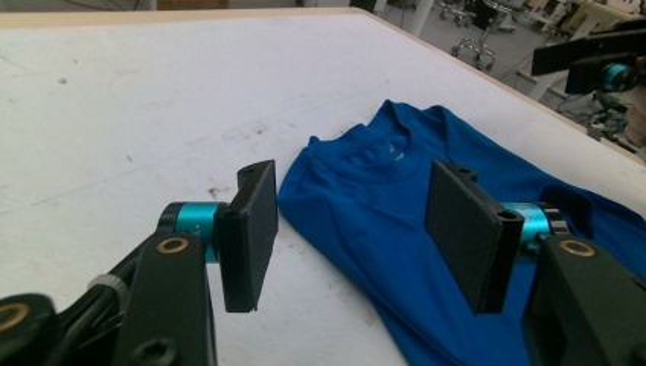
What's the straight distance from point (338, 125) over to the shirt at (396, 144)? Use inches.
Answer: 2.2 inches
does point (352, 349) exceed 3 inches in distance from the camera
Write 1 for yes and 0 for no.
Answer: 1
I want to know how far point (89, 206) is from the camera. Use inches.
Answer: 6.9 inches
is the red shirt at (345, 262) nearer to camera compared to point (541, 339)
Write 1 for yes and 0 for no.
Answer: red shirt not found
